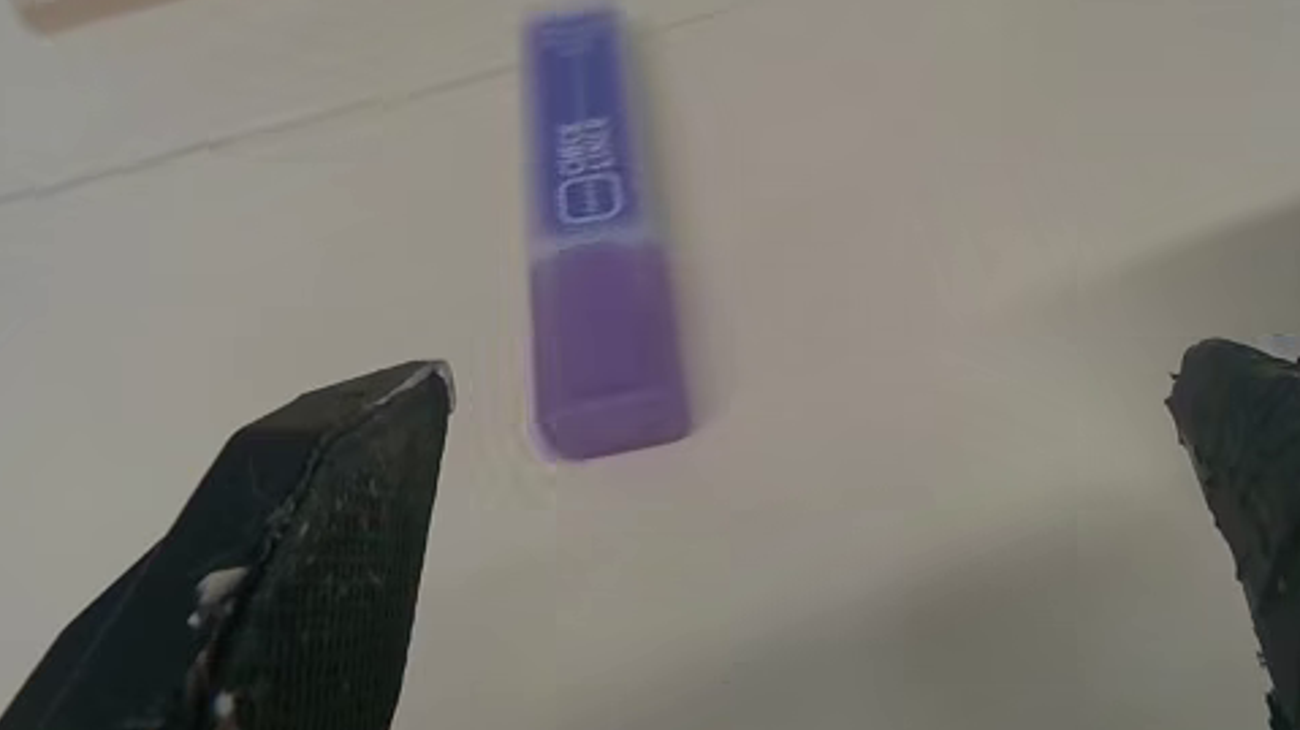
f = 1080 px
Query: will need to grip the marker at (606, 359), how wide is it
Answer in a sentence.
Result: That'd be about 0.9 inches.
